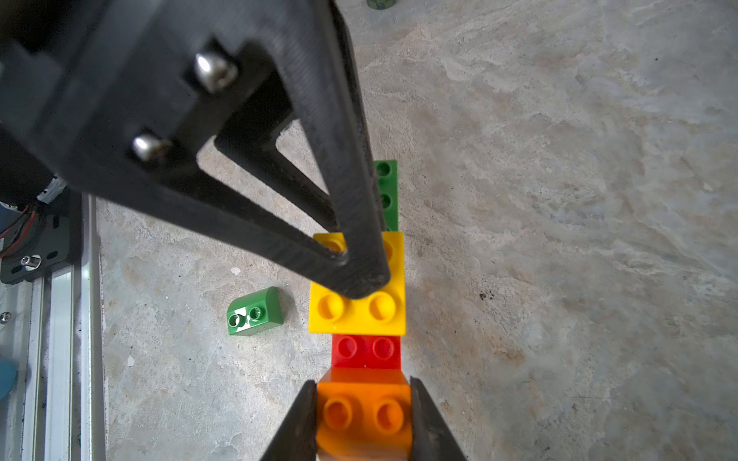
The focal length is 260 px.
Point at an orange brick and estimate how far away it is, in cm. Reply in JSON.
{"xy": [363, 415], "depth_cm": 7.8}
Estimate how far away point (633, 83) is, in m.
0.27
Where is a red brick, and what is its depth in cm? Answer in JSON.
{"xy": [365, 352], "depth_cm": 9.3}
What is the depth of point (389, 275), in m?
0.08
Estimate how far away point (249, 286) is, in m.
0.24
